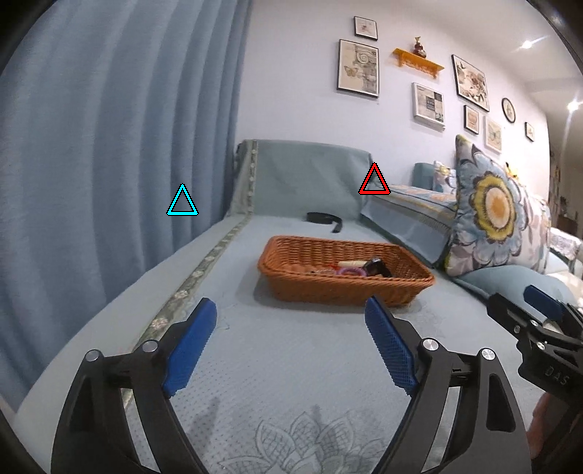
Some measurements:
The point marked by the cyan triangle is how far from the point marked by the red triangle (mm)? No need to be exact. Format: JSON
{"estimate_mm": 1071}
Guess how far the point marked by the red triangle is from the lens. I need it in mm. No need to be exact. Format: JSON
{"estimate_mm": 1265}
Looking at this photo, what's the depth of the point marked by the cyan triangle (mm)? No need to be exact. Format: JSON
{"estimate_mm": 733}
